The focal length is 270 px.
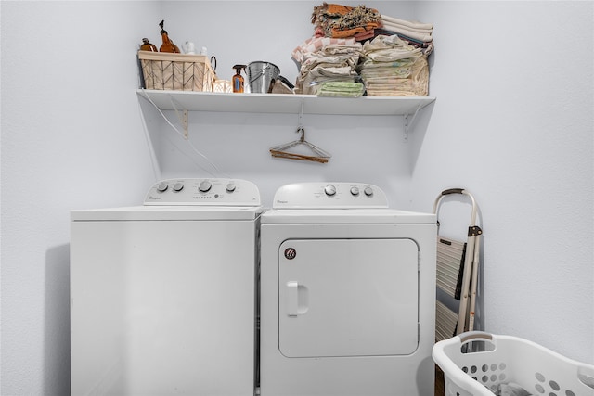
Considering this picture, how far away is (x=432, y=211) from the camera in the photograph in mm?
1558

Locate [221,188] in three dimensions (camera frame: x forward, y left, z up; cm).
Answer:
(161, 45, 6)

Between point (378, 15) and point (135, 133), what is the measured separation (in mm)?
1634

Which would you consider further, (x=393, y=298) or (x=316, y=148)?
(x=316, y=148)

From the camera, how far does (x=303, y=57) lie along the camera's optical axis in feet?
5.61

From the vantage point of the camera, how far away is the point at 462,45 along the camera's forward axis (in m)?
1.38

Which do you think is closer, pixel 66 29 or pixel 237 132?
pixel 66 29

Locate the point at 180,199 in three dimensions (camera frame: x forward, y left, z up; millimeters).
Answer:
(1557, 672, -11)

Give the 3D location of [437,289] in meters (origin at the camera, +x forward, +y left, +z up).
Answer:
(1.57, -0.82, -0.54)

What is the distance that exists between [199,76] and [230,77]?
35 centimetres

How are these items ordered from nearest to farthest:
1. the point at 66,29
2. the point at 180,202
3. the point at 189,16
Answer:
the point at 66,29 → the point at 180,202 → the point at 189,16

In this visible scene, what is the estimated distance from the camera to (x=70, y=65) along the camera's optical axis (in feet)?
3.51

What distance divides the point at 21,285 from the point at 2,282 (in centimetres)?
7

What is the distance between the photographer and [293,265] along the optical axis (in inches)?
40.1

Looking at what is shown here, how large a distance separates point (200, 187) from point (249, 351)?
0.94 meters

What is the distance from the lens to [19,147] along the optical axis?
0.86 meters

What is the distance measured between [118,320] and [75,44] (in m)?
1.10

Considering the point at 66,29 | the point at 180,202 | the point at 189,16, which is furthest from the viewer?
the point at 189,16

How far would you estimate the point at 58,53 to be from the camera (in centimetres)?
101

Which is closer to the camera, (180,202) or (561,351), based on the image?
(561,351)

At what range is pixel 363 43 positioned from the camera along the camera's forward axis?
175cm

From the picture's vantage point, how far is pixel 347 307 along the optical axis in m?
1.02

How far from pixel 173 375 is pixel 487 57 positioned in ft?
6.02
